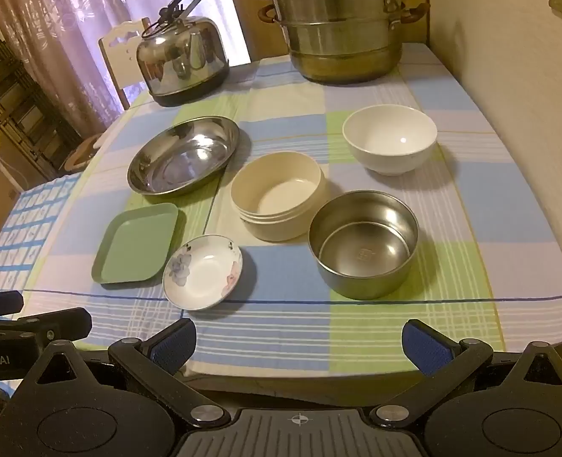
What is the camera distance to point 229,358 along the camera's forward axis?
29.7 centimetres

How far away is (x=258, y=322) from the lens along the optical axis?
31.7cm

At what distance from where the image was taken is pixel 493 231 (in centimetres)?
31.3

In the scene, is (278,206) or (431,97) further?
(431,97)

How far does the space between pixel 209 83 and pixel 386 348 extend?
69.4 centimetres

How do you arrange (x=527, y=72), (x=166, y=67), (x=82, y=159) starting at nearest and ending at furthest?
(x=527, y=72) → (x=166, y=67) → (x=82, y=159)

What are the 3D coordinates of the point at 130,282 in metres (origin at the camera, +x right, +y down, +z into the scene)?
(-0.207, 0.071, 0.394)

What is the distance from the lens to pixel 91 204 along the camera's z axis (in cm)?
53.9

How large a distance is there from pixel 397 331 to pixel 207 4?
1.736 meters

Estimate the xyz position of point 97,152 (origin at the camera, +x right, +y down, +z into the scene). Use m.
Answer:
(-0.457, -0.193, 0.678)

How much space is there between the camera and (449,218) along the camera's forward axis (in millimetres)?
341

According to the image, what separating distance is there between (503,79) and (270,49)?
24.06 inches

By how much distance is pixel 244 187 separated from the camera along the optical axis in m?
0.409

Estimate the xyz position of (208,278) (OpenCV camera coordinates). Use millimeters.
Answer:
(-85, 59, 363)

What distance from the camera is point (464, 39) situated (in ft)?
1.567

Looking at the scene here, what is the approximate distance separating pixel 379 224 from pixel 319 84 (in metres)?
0.404

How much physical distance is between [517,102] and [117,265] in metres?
0.640

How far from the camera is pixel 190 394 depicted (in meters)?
0.061

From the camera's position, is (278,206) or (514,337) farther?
(278,206)

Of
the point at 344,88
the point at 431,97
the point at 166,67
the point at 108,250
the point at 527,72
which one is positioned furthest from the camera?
the point at 166,67

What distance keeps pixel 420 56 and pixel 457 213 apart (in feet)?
1.700

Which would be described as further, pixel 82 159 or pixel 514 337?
pixel 82 159

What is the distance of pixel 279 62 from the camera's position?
747mm
